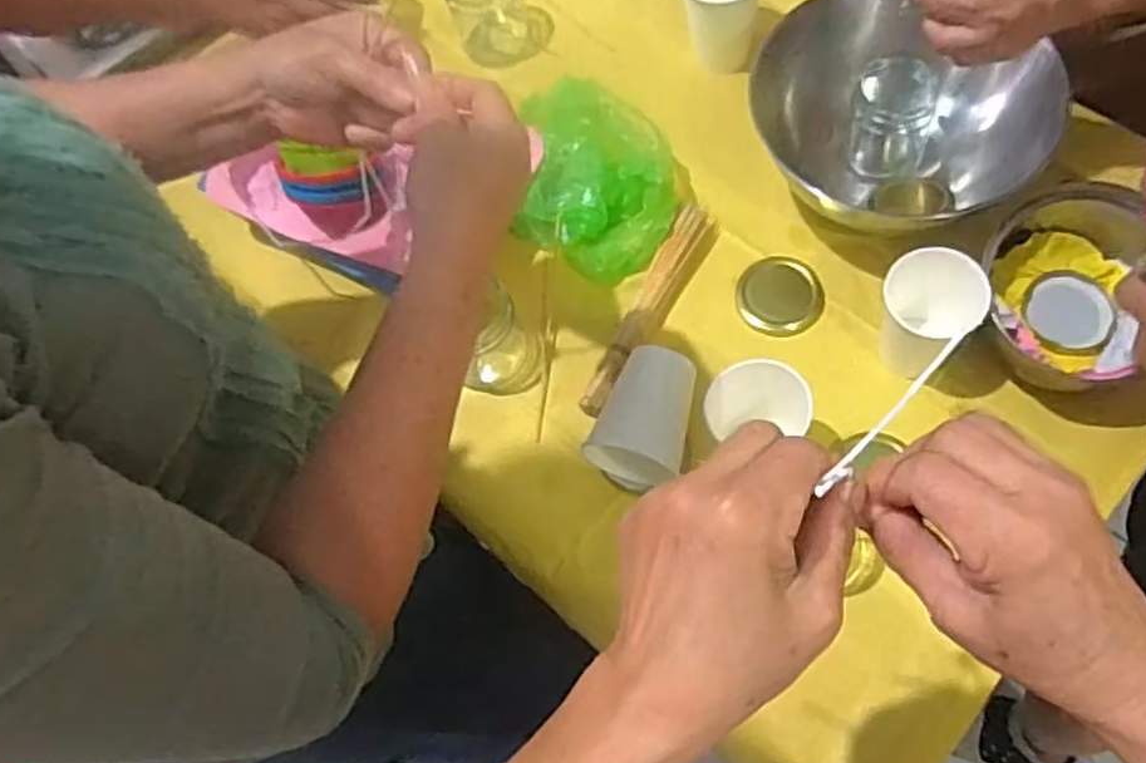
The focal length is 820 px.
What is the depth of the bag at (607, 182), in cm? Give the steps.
Endpoints: (597, 82), (598, 282)
Actual size ≈ 16.9 cm
Apparent size = √((598 − 597)² + (282 − 82)²) = 200 px
Depth = focal length × actual size ÷ apparent size = 820 × 16.9 ÷ 200 = 69.3 cm
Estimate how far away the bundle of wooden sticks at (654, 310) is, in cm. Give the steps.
Endpoints: (707, 210), (587, 414)
Actual size ≈ 19.0 cm
Apparent size = √((707 − 587)² + (414 − 210)²) = 237 px
Depth = focal length × actual size ÷ apparent size = 820 × 19.0 ÷ 237 = 65.7 cm
